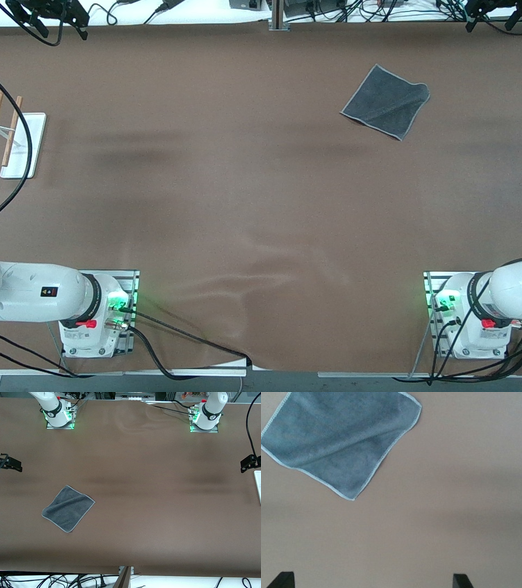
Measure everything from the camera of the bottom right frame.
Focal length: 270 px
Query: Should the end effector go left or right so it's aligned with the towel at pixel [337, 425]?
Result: left
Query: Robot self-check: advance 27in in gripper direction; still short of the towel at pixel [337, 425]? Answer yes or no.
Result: no
